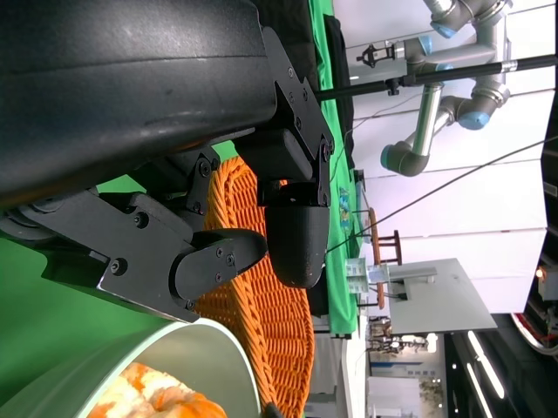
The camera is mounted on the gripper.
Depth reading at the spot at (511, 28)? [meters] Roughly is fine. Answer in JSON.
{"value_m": 1.49}
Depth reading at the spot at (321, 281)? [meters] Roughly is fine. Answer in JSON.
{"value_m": 0.94}
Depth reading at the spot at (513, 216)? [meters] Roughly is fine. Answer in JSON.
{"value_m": 1.88}
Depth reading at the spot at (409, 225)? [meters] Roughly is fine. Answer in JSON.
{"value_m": 2.02}
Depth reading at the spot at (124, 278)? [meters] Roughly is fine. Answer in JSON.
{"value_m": 0.08}
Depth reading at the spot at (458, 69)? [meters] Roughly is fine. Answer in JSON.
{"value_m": 0.72}
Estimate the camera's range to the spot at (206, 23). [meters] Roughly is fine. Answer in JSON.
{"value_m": 0.07}
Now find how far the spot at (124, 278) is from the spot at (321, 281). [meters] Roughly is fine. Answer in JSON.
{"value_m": 0.89}
